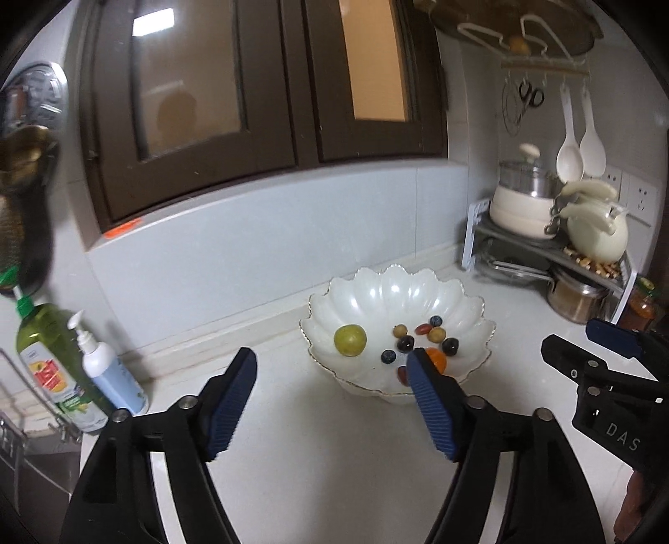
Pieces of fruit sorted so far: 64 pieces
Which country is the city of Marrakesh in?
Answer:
Marrakesh is in Morocco.
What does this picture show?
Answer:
A gripper reaches over a white kitchen counter with a bowl of fruit on it, with soap bottles on the left and a rack of pots on the right.
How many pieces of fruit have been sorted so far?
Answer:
64 pieces of fruit have been sorted so far.
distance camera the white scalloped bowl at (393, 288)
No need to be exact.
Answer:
19 inches
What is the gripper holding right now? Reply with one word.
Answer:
Nothing
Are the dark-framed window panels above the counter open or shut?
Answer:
They look shut.
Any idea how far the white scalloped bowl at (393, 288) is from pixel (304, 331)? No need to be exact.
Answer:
8 inches
